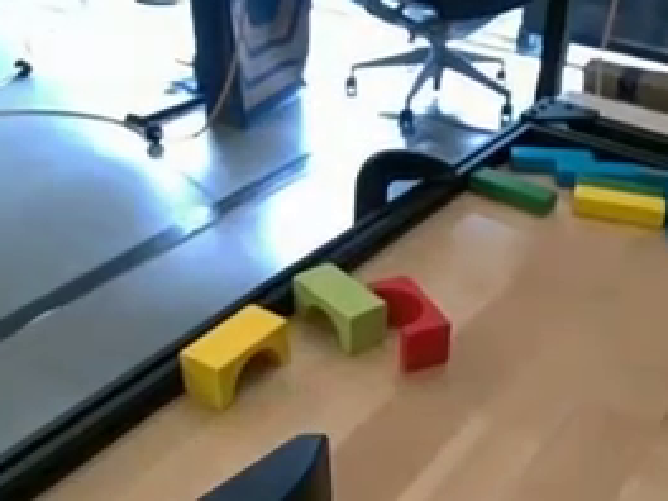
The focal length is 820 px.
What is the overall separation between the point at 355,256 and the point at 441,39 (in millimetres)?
2703

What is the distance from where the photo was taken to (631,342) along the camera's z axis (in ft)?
1.702

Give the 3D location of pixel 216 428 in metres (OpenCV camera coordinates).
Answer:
(-0.064, 0.099, 0.452)

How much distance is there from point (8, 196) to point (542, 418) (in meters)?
2.426

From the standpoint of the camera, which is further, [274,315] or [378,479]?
[274,315]

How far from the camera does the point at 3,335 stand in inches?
78.86

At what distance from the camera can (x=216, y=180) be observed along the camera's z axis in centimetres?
272.2

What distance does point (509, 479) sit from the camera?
16.35 inches

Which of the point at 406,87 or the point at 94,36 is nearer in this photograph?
the point at 406,87

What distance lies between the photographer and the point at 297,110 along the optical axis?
3.229m

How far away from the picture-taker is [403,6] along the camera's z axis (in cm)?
309.7

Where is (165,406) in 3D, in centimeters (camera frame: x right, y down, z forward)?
(-9.4, 8.9, 47.0)

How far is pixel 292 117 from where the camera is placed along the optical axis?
10.360 feet

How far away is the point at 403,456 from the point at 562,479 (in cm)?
8.6

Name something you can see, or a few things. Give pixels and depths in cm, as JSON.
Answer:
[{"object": "yellow arch", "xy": [231, 355], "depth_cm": 46.3}, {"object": "red block", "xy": [416, 322], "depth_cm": 49.4}, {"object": "green block", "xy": [342, 307], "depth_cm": 50.8}]

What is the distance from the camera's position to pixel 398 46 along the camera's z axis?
3577mm

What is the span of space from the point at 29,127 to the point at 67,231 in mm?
765

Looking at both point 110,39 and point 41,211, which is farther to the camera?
point 110,39
